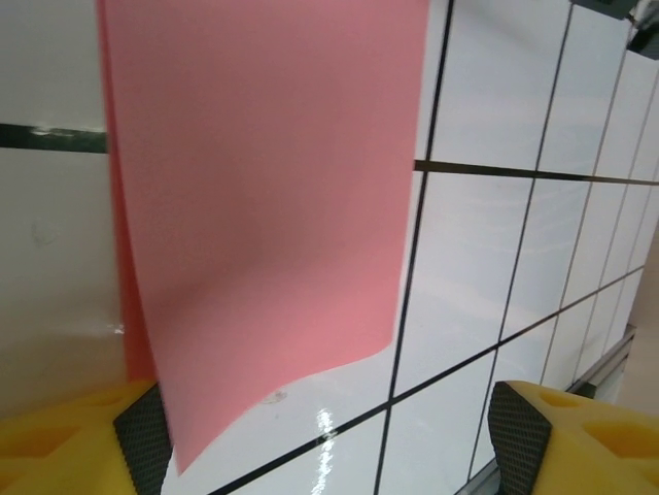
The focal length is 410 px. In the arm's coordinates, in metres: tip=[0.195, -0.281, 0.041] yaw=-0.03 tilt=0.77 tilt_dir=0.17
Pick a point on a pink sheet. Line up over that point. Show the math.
Pink sheet: pixel (266, 112)
Spot straight below the gripper: (254, 343)
Error right in the image ≈ 0.007 m
Error up in the image ≈ 0.062 m
Image right, in the arm's axes = (cos(yaw), sin(yaw)) = (cos(-0.03), sin(-0.03)) = (1.000, -0.030)
Image up, in the arm's axes = (-sin(yaw), cos(yaw)) = (0.030, 1.000)
Move = error right × image right + error up × image up = 0.007 × (1.000, -0.030) + 0.062 × (0.030, 1.000) = (0.009, 0.062) m
Goal = tip + move = (0.195, -0.281) + (0.009, 0.062) = (0.204, -0.219) m
Distance to move = √(0.009² + 0.062²) = 0.063 m
Lined up already (within 0.02 m)? 0.063 ≥ 0.02, so no
